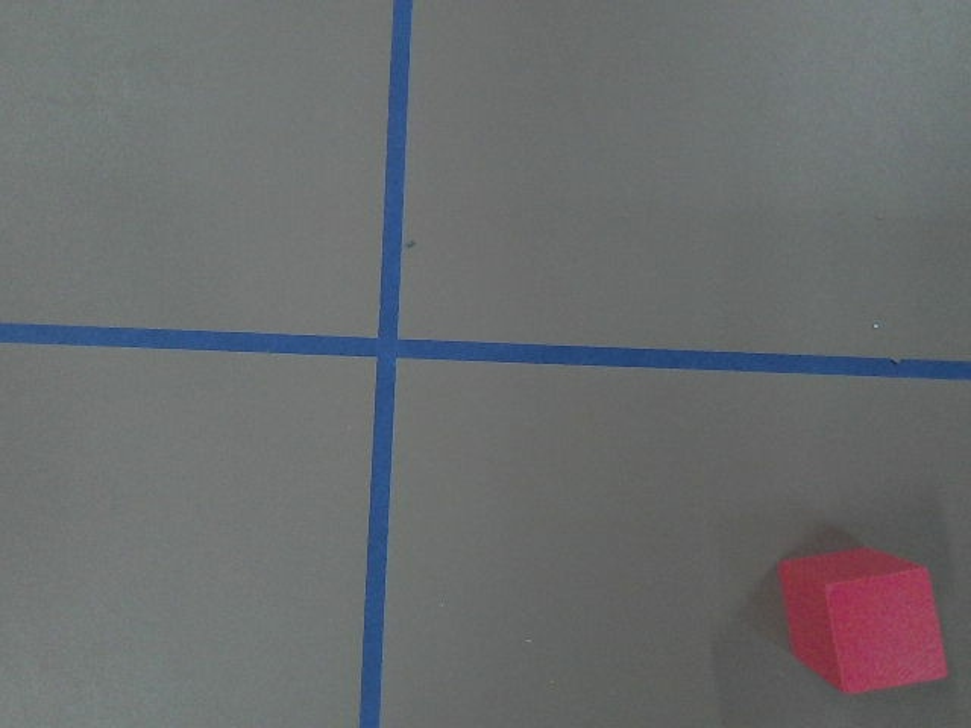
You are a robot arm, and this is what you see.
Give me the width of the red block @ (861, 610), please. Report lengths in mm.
About 69 mm across.
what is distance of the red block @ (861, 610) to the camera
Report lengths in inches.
Estimated at 12.3 in.
